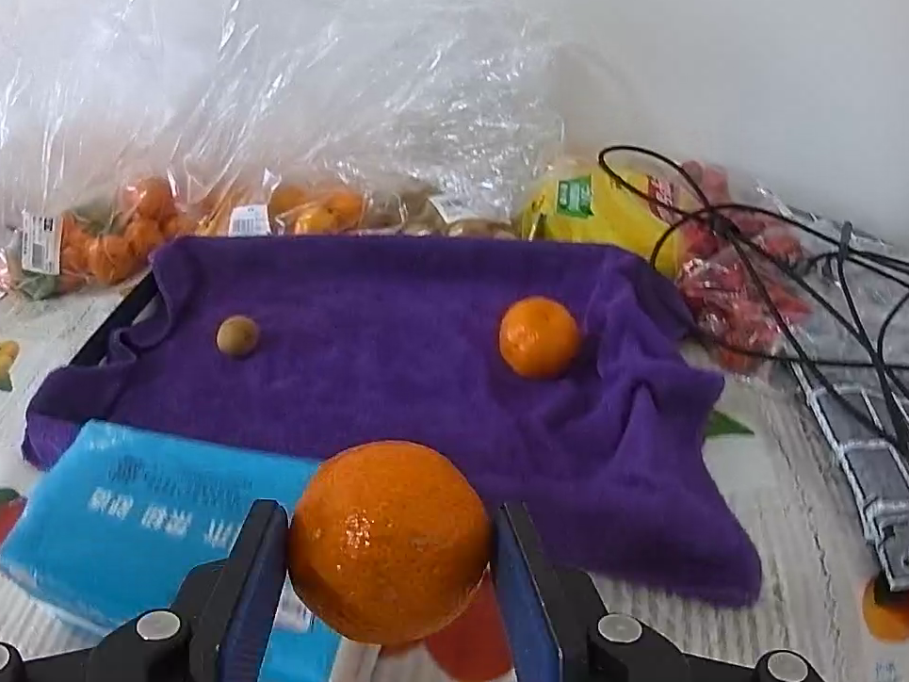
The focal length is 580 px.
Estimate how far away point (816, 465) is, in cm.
24.7
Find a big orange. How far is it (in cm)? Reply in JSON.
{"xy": [390, 542], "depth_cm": 10.4}
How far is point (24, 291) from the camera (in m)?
0.461
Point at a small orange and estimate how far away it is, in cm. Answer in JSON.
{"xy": [539, 337], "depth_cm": 29.9}
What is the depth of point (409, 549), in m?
0.103
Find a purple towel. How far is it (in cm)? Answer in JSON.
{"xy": [379, 370], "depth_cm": 33.9}
